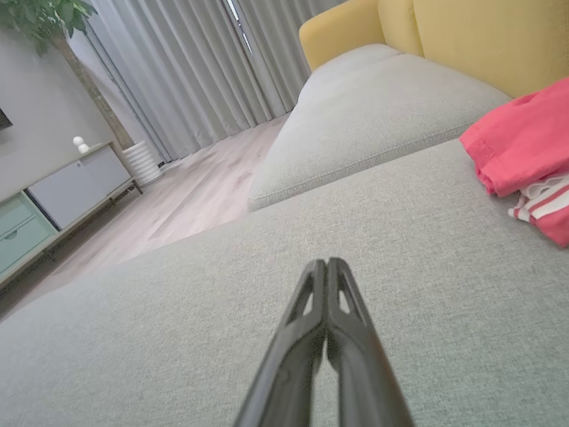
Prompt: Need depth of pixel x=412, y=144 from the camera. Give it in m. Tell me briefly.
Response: Its depth is about 0.59 m.

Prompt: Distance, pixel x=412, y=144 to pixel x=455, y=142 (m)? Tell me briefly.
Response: That's roughly 0.17 m.

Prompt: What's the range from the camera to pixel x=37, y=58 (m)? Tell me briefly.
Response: The camera is 3.08 m from pixel x=37, y=58.

